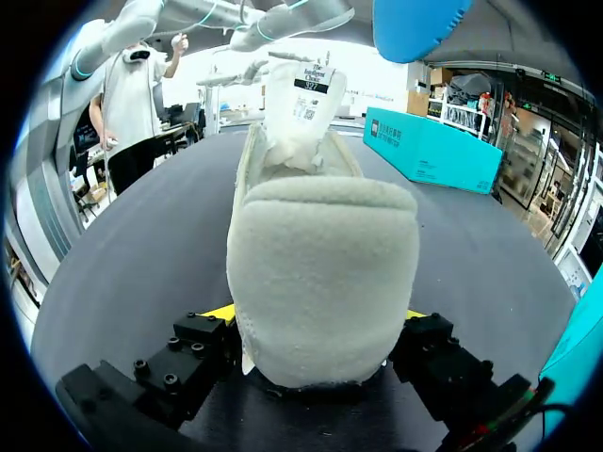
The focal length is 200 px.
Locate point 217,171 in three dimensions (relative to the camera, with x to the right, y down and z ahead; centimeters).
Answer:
(-19.8, -12.2, 35.6)

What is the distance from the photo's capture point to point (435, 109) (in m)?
3.099

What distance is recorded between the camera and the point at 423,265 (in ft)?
0.602

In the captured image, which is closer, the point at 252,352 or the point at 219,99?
the point at 252,352

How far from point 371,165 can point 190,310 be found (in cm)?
43.7

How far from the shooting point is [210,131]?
1720 mm

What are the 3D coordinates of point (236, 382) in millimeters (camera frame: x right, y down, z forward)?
(-49, 95, 90)

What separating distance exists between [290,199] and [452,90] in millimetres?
4119

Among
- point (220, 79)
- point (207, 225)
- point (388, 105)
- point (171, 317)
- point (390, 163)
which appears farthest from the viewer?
point (388, 105)

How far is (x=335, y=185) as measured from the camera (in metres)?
0.052

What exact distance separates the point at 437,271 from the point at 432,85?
5.215 metres

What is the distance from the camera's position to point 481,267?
0.178 meters

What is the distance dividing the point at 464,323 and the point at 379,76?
185.24 inches

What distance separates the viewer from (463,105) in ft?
6.953

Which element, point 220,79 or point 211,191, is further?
point 220,79

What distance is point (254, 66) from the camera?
104.3 centimetres

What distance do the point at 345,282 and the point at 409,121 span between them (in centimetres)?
43.1

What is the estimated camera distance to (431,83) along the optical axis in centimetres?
308.4

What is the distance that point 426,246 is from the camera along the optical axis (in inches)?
8.18

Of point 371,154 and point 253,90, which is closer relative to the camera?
point 371,154

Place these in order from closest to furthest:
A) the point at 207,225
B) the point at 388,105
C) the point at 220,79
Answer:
the point at 207,225 → the point at 220,79 → the point at 388,105

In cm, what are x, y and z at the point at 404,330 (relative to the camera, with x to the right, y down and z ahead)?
(4.0, 4.4, 7.4)

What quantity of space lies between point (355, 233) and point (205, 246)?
185 millimetres
